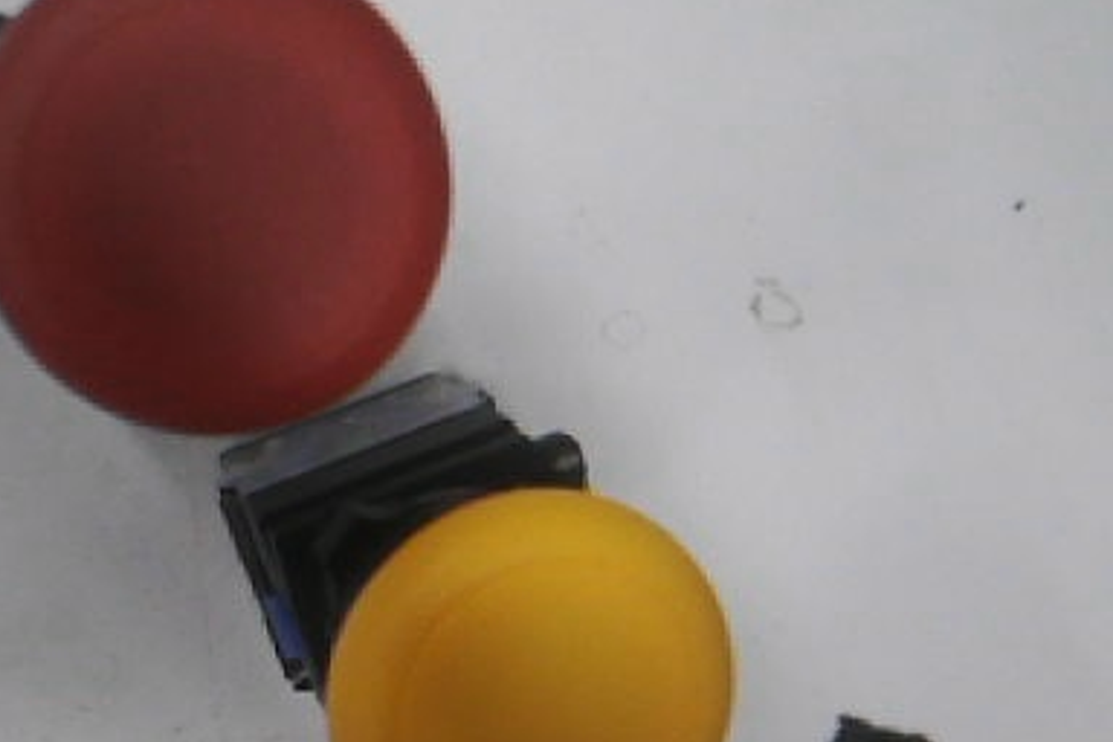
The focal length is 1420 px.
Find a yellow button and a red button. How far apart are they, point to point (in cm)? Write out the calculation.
Yellow button: at (531, 668), depth ≈ 12.6 cm
Red button: at (210, 181), depth ≈ 10.8 cm
Difference across the image ≈ 4.7 cm
Depth difference = 12.6 - 10.8 = 1.8 cm
Straight-line distance = √(difference across the image² + depth difference²) = √(4.7² + 1.8²) = 5.0 cm
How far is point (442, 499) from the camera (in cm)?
14.9
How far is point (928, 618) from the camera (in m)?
0.225
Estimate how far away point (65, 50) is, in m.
0.105
